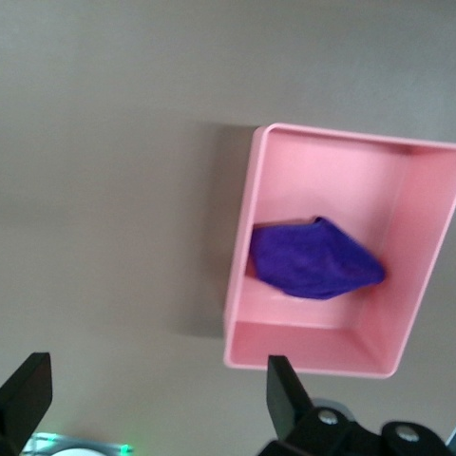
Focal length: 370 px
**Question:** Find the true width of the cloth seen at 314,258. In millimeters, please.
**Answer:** It measures about 118 mm.

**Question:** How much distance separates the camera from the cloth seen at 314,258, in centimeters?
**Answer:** Close to 52.0 cm.

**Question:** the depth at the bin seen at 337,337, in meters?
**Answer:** About 0.581 m from the camera.

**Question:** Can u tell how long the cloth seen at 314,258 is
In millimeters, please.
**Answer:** I make the cloth seen at 314,258 about 172 mm.

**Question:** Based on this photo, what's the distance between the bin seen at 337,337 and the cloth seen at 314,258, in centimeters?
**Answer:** Looks like 15.5 cm.

